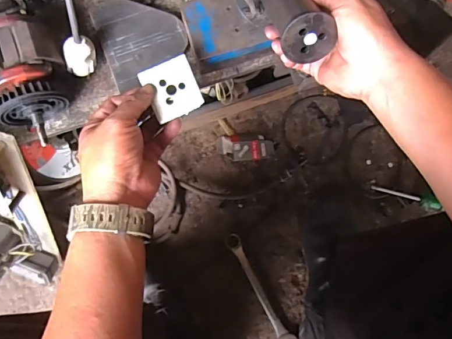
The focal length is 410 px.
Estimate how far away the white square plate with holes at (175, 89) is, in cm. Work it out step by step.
Edges: (160, 63), (182, 116)
Physical size ≈ 6.3 cm
Apparent size = √((182 - 160)² + (116 - 63)²) = 57 px
Distance = focal length · physical size / apparent size = 410 · 6.3 / 57 = 45.3 cm
